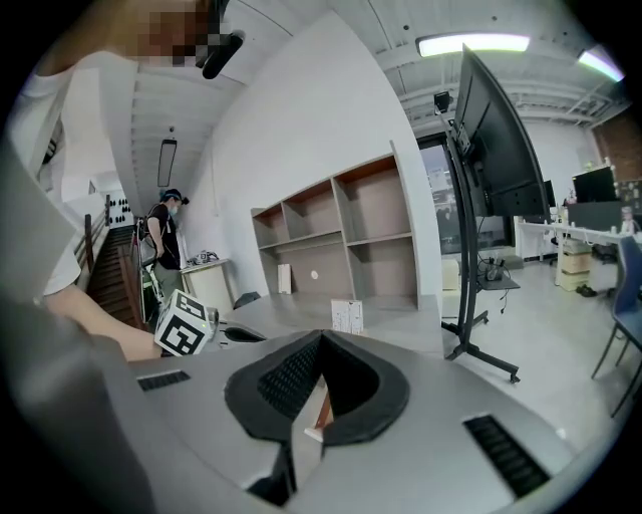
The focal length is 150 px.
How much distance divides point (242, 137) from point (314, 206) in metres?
1.080

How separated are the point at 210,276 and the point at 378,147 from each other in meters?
1.459

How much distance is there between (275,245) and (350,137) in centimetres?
70.2

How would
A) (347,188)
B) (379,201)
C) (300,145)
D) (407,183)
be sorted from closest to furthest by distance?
(407,183)
(379,201)
(347,188)
(300,145)

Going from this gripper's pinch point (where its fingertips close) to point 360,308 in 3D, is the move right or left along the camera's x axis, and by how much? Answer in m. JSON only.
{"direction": "right", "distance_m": 0.102}

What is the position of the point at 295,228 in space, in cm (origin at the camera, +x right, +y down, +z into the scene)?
(-15.3, -14.6, 80.5)

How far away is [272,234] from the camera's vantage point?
1.020 meters

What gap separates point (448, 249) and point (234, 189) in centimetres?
367.3

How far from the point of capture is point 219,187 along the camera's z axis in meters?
1.424

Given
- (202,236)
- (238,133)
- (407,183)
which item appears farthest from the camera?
(202,236)

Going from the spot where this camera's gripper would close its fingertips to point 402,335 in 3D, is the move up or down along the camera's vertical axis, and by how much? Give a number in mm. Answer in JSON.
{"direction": "down", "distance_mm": 182}

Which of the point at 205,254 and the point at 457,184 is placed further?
the point at 205,254

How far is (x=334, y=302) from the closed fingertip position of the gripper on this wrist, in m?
0.320

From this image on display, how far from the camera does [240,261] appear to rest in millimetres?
1384

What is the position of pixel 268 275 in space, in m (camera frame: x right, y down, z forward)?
(-0.378, 0.139, 0.994)

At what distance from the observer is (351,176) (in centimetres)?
58.9

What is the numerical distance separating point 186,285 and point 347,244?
1877 mm

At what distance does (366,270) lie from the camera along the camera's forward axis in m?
0.704

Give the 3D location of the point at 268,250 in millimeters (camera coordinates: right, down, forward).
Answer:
(-381, -33, 1006)

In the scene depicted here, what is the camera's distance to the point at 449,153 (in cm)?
76.4

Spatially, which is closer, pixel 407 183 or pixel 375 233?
pixel 407 183

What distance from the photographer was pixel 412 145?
0.484m

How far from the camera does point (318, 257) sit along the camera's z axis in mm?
855

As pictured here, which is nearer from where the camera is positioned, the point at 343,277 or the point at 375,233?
the point at 375,233

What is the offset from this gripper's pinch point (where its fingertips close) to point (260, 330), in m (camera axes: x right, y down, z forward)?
(-0.259, 0.263, 0.463)

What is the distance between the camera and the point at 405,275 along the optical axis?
0.609m
